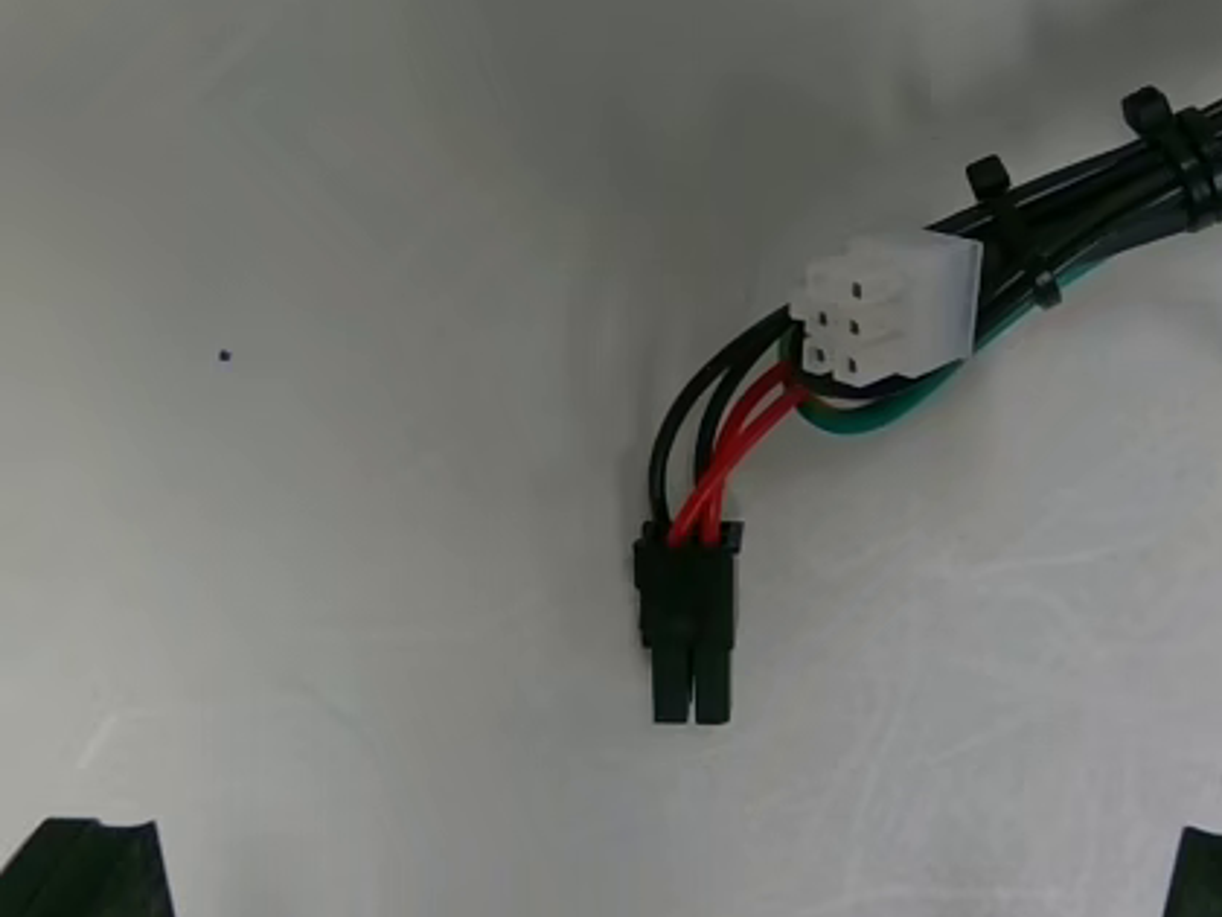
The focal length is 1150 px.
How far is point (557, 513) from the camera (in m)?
0.164
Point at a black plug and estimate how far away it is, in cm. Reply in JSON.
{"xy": [685, 609], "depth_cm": 15.3}
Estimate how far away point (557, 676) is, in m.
0.164
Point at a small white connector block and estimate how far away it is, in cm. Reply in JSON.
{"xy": [909, 307], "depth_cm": 12.3}
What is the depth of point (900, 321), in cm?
12.3
